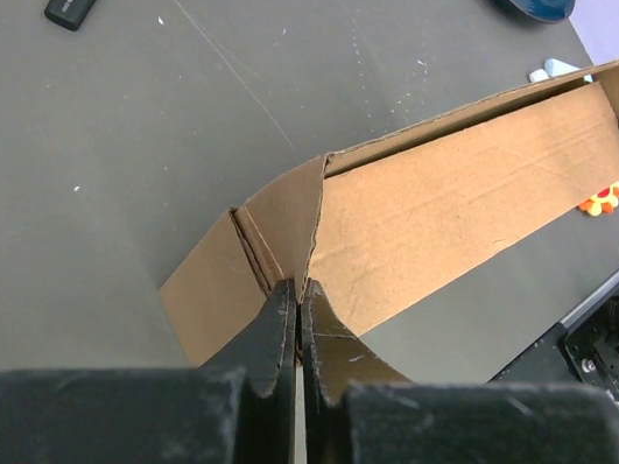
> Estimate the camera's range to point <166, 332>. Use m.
0.308 metres
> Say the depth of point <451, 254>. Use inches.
7.6 inches
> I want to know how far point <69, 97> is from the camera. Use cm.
31.9 centimetres
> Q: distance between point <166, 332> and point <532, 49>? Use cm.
57.0 centimetres
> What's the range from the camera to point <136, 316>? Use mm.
302 millimetres
